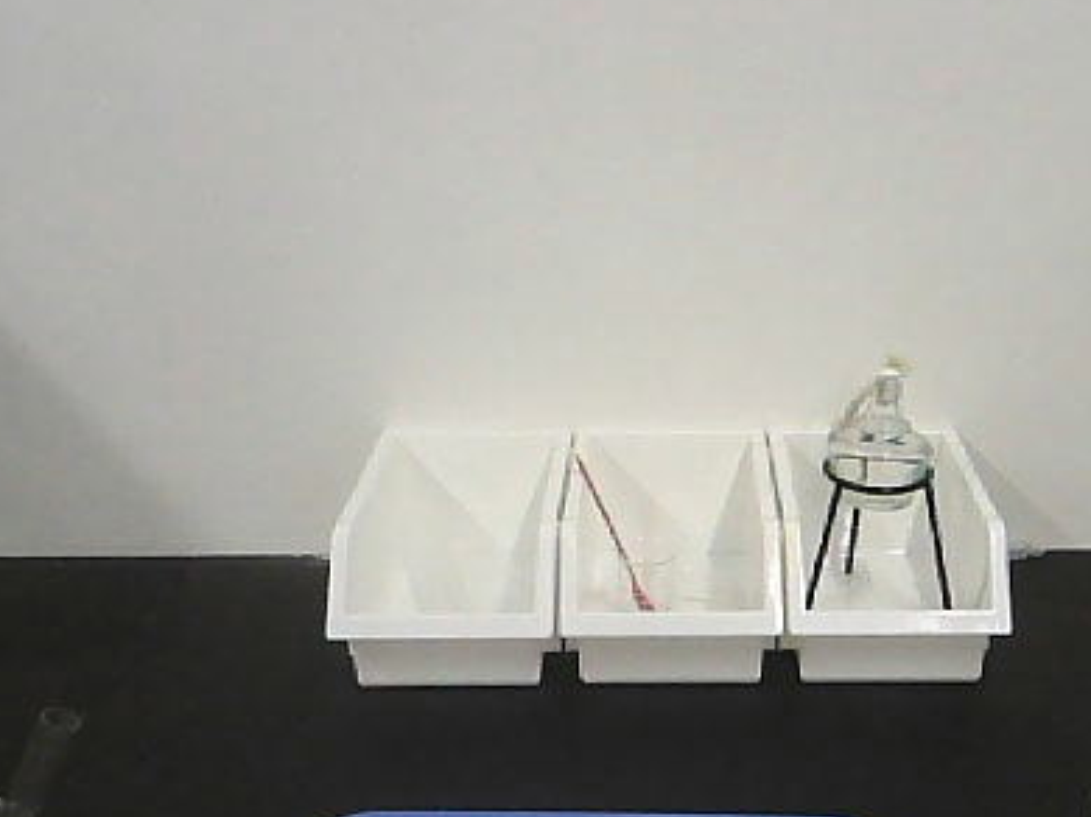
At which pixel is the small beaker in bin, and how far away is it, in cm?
(639, 577), 106.1 cm
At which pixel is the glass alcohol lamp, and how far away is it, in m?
(876, 457), 1.041 m
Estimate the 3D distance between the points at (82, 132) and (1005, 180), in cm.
69.7
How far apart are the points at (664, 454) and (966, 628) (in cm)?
30.6
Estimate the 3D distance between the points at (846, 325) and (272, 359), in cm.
45.6
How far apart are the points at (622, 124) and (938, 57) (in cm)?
23.8
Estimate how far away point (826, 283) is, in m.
1.08
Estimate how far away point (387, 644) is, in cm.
95.0
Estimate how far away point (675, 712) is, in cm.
96.1
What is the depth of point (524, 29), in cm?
100.2
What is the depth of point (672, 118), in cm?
102.5
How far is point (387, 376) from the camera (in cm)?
109.7
